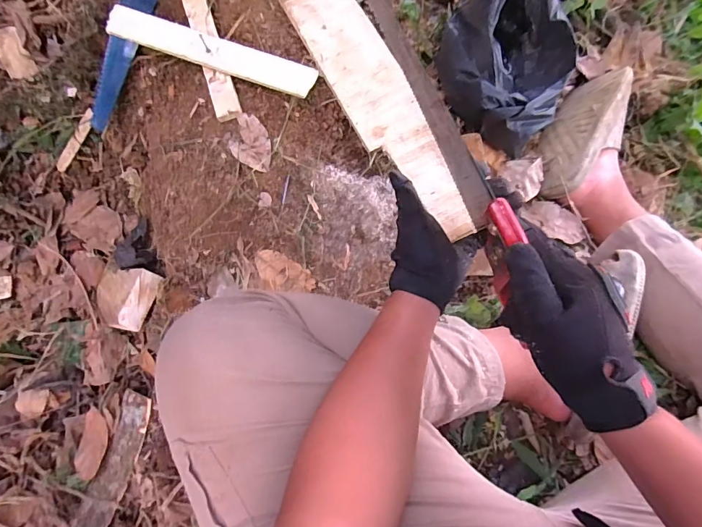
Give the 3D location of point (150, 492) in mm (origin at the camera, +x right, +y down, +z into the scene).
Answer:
(-272, 311, 556)

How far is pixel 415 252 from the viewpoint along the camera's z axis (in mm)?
429

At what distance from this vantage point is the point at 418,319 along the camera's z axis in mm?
411

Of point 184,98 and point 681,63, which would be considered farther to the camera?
point 681,63

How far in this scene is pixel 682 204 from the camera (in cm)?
73.6

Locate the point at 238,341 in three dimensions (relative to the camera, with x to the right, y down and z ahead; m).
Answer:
(-0.111, 0.077, 0.404)

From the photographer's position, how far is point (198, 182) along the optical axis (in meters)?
0.637

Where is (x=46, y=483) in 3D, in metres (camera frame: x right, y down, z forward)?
(-0.451, 0.325, 0.603)

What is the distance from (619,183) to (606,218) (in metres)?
0.077

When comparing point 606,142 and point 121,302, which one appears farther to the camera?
point 606,142

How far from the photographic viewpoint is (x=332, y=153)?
0.662 meters

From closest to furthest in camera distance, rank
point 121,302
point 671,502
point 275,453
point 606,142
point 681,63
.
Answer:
point 671,502, point 275,453, point 121,302, point 606,142, point 681,63

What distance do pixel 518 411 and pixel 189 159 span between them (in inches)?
24.15

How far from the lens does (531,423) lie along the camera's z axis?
563 mm

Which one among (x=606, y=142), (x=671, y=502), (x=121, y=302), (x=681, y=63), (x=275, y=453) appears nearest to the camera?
(x=671, y=502)

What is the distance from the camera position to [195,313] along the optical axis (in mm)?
423

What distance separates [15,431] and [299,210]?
560 millimetres

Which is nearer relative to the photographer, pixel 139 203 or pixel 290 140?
pixel 290 140

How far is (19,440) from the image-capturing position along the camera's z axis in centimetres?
62.8

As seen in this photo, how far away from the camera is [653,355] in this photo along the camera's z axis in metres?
0.614

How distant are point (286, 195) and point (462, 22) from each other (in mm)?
415

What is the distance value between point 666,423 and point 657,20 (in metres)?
1.068

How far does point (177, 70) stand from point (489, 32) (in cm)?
50.5
